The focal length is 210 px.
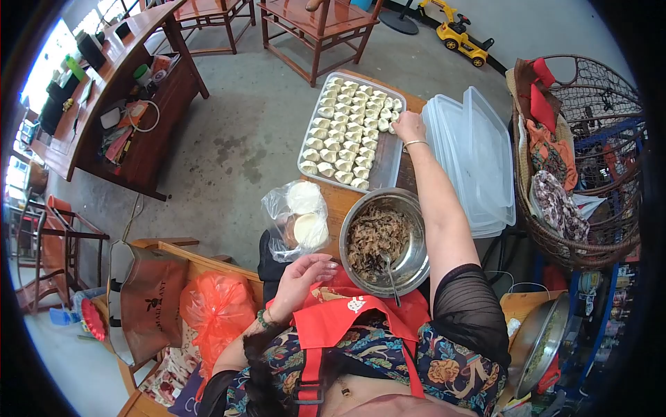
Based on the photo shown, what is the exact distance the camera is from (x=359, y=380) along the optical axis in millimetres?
187

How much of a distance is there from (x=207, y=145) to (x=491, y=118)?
1394 mm

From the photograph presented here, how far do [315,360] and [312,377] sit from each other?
3.3cm

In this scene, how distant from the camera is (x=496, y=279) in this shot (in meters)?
1.274

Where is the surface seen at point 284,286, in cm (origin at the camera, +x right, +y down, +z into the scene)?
(-8.1, 14.2, 34.7)

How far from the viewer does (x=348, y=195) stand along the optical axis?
1.801ft

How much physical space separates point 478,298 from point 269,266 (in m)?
0.500

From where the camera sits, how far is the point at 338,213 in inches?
21.05

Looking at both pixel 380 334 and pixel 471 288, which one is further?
pixel 380 334

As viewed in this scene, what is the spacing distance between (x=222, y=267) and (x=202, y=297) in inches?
6.56

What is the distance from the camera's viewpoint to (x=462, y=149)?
0.461 meters

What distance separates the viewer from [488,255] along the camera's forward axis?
4.246 feet

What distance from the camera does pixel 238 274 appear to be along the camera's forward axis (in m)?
0.591

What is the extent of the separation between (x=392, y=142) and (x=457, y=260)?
0.418 metres

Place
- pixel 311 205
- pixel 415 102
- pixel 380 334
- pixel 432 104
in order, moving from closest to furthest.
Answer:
pixel 380 334 < pixel 311 205 < pixel 432 104 < pixel 415 102

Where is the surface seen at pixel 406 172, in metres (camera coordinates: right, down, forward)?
(0.219, -0.095, 0.587)

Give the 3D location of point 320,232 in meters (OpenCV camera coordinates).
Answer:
(-0.022, 0.058, 0.452)

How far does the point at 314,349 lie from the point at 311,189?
33.6cm

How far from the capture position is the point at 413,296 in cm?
50.0

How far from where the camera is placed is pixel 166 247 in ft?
1.909

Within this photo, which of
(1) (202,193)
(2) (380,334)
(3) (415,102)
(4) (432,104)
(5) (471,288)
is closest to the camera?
(5) (471,288)

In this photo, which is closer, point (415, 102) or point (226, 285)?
point (226, 285)
